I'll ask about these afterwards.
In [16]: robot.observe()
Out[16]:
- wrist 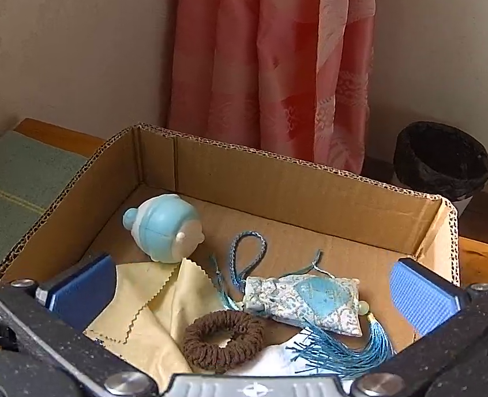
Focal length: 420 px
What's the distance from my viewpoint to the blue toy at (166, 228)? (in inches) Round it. 11
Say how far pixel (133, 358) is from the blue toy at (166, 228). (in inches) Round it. 3
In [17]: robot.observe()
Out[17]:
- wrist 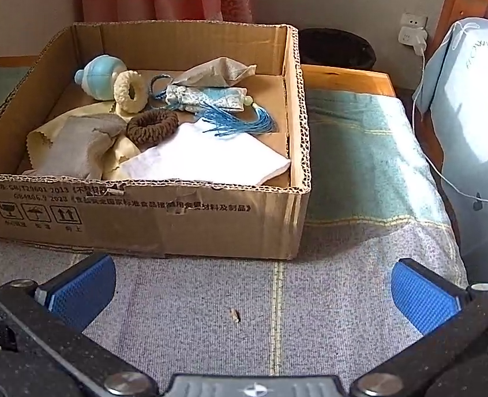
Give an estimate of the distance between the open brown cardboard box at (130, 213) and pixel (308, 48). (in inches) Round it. 42
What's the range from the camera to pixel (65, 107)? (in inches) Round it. 16
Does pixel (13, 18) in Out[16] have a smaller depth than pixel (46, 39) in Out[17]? yes
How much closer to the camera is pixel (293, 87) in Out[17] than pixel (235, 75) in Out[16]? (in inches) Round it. 14
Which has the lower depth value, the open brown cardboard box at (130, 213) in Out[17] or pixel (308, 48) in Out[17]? open brown cardboard box at (130, 213) in Out[17]
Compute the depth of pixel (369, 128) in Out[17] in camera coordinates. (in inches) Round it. 17
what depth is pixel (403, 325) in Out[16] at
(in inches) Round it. 11
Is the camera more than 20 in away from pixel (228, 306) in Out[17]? no
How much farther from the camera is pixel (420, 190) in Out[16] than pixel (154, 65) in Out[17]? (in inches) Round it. 19
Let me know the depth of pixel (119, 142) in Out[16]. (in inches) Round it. 12
